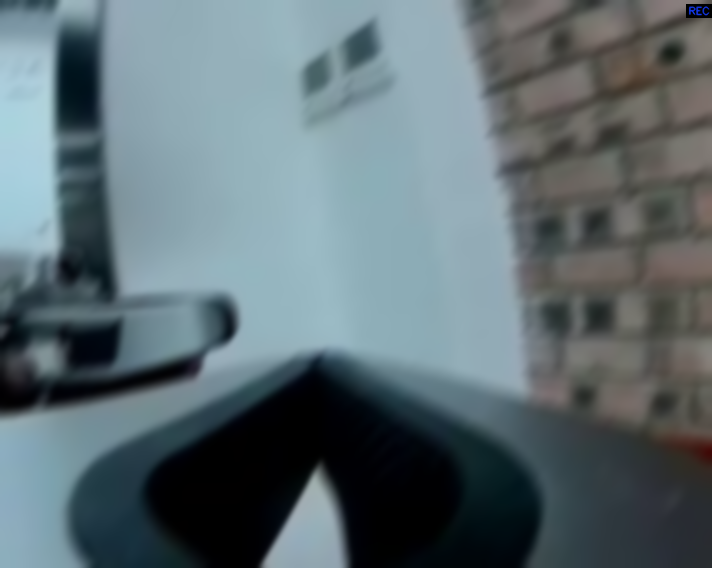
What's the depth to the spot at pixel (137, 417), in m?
0.070 metres
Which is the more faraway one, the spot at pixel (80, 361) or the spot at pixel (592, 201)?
the spot at pixel (592, 201)
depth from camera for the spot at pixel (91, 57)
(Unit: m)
0.328 metres
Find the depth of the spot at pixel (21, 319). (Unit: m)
0.159 metres
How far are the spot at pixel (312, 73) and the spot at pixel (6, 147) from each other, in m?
3.404 metres
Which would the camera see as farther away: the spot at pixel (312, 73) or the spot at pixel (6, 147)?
the spot at pixel (6, 147)
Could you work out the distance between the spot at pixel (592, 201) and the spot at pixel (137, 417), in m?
0.537 metres
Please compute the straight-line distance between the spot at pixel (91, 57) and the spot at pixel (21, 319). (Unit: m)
0.344 metres
